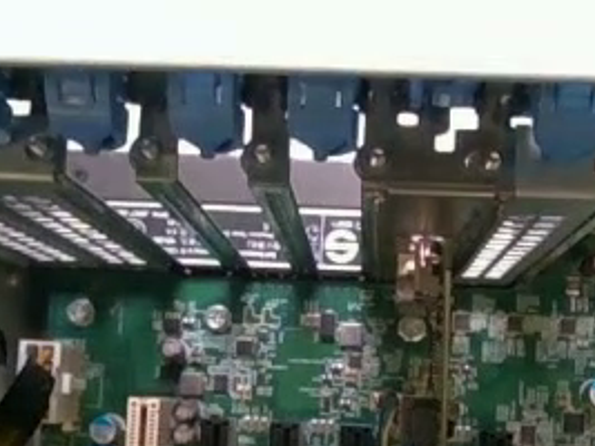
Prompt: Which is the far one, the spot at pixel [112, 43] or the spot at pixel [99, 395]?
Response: spot at pixel [99, 395]

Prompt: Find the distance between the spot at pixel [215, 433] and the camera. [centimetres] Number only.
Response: 25.2

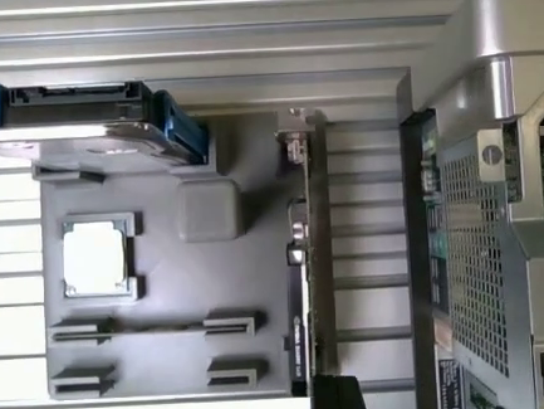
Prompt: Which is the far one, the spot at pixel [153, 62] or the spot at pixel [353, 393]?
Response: spot at pixel [153, 62]

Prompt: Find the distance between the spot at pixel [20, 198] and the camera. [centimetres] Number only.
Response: 39.0

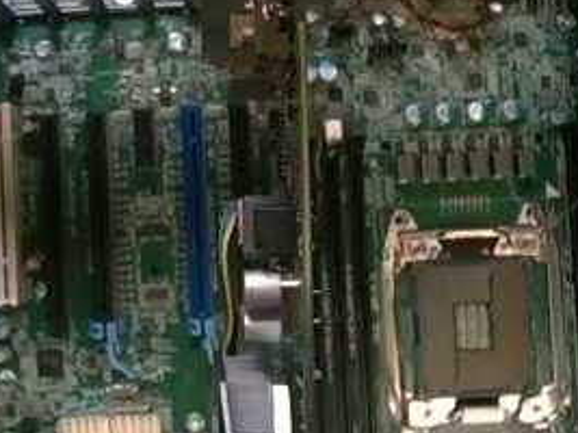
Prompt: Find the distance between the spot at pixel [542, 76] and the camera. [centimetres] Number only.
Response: 38.2

